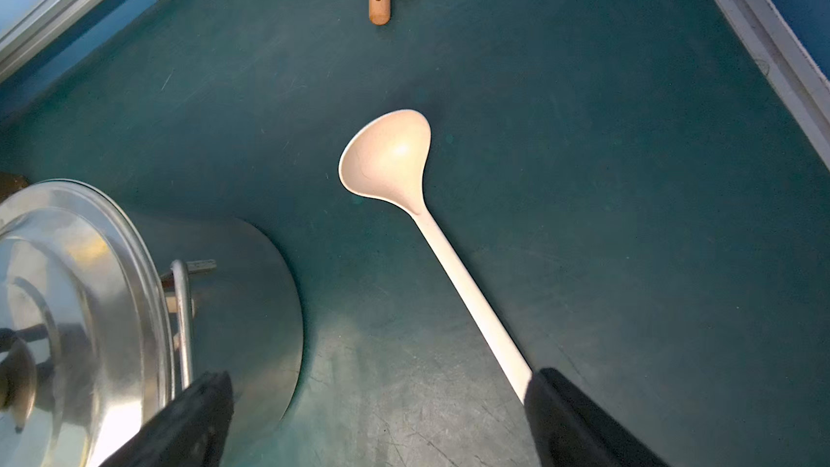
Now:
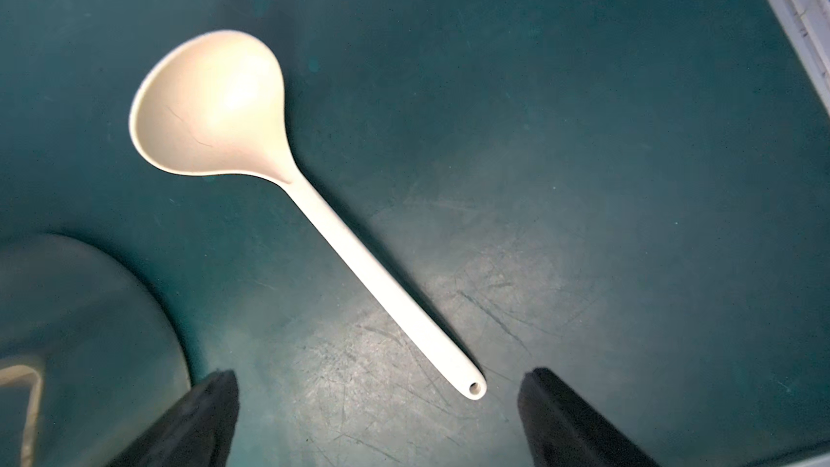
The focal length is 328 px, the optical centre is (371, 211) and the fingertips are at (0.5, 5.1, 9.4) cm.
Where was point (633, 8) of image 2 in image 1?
[701, 136]
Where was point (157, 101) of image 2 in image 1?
[356, 145]
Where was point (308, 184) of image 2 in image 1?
[431, 217]
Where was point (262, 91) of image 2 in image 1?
[413, 150]
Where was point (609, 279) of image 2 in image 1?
[674, 343]
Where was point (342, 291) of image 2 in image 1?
[440, 305]
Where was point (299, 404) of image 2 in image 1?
[385, 396]
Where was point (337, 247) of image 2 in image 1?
[446, 267]
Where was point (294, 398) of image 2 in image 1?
[382, 389]
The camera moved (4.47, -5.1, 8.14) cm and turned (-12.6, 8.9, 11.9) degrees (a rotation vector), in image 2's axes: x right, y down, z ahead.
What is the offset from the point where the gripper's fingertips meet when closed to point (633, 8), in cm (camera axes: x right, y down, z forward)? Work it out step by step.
Match in image 1: (701, 136)
Lens distortion: small
Without the rotation = (701, 136) rotated by (12.6, -8.9, -11.9) degrees = (609, 9)
Shift in x = 609 - 633 = -24 px
Pixels from centre = 609 - 371 = 238 px
Depth = (focal length * move right - pixels from centre * move ahead) / shift = (328 * 4.47 - 238 * 8.14) / (-24) = (1466.16 - 1937.32) / (-24) = -471.16 / (-24) = 19.6 cm
Right of the camera: about 15.8 cm
Down from the camera: about -11.4 cm
From the fingertips = (right, down, depth) - fingertips = (15.8, -11.4, 19.6) - (0.5, 5.1, 9.4) = (15.3, -16.5, 10.2) cm
Between the fingers? no
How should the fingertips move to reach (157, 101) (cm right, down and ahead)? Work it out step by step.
Match in image 1: (356, 145)
Lens distortion: small
Without the rotation = (356, 145) rotated by (12.6, -8.9, -11.9) degrees = (279, 74)
Shift in x = 279 - 157 = 122 px
Pixels from centre = 279 - 371 = -92 px
Depth = (focal length * move right - pixels from centre * move ahead) / shift = (328 * 4.47 - (-92) * 8.14) / 122 = (1466.16 - (-748.88)) / 122 = 2215.04 / 122 = 18.2 cm
Right of the camera: about -11.9 cm
Down from the camera: about -5.7 cm
From the fingertips = (right, down, depth) - fingertips = (-11.9, -5.7, 18.2) - (0.5, 5.1, 9.4) = (-12.4, -10.8, 8.8) cm
Between the fingers? no
